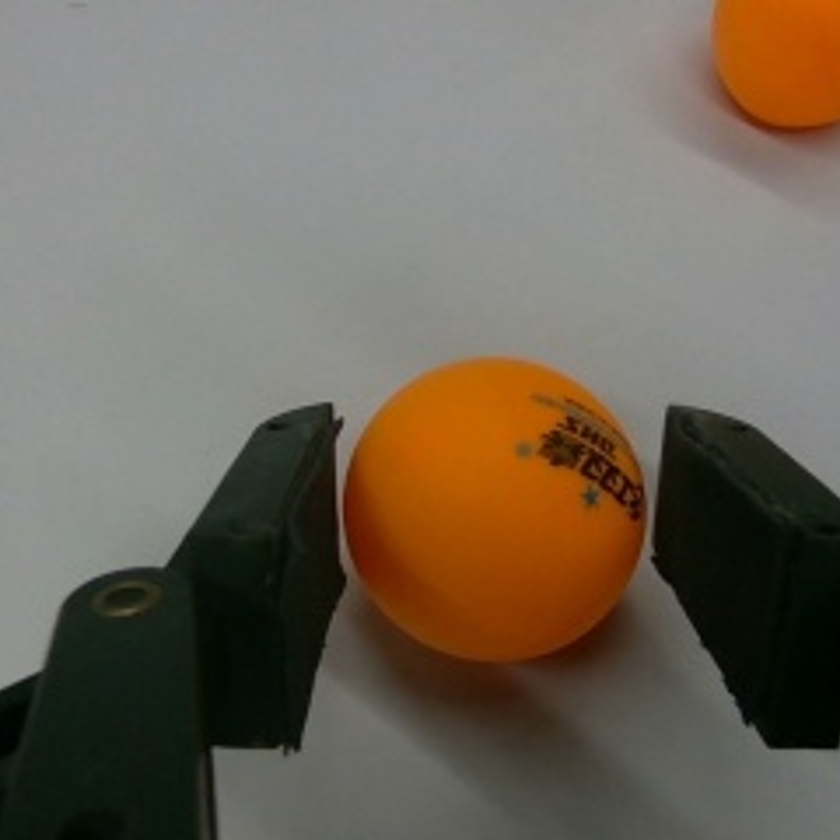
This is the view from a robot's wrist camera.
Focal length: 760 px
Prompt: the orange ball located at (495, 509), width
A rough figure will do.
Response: 3 centimeters

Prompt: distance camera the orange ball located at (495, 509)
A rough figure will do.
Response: 8 centimeters

